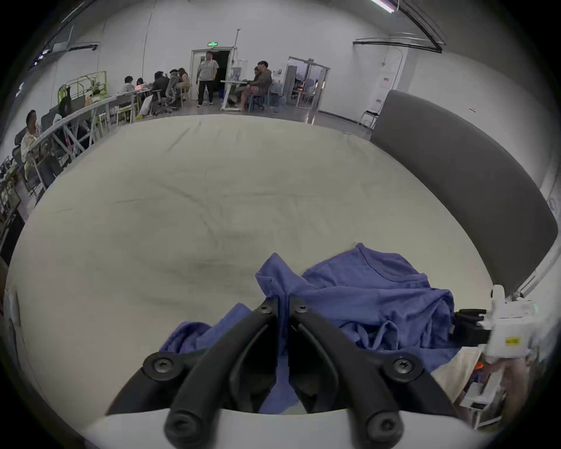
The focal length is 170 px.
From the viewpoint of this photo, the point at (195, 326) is 16.4 centimetres away.
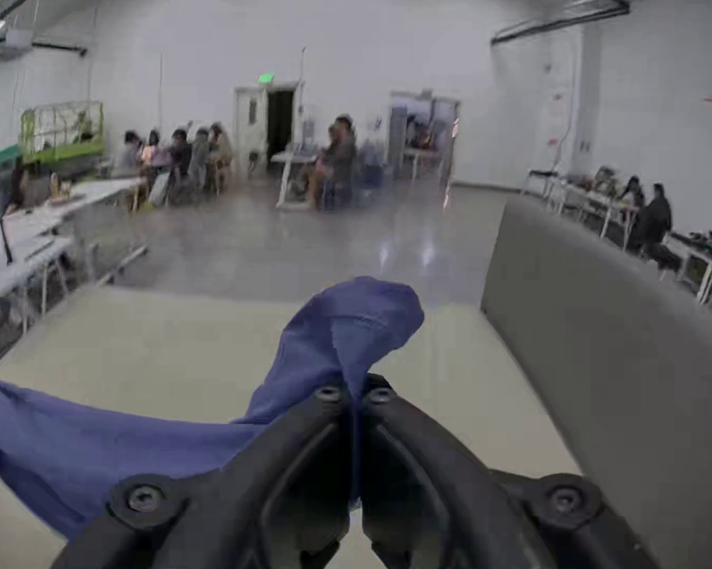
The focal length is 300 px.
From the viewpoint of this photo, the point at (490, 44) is 503.4 centimetres away.
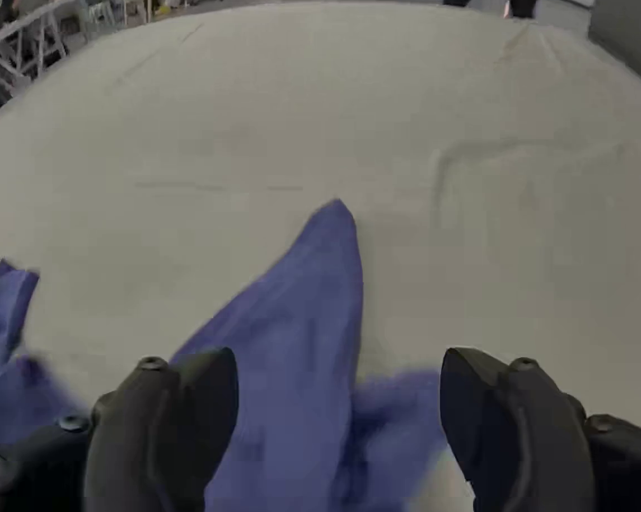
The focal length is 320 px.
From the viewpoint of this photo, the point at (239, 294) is 22.7 centimetres away.
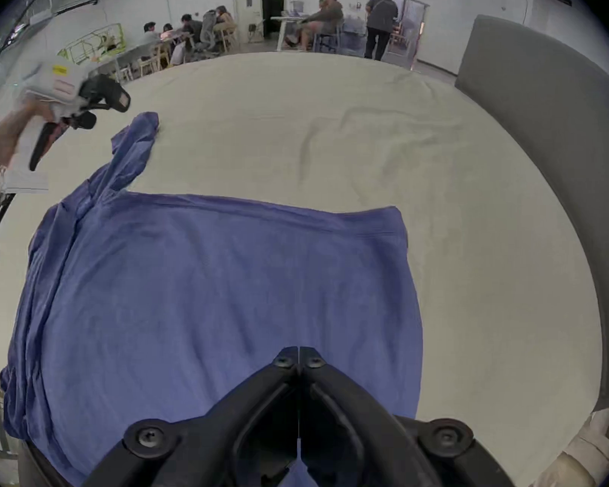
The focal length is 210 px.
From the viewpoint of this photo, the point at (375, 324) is 16.0 centimetres away.
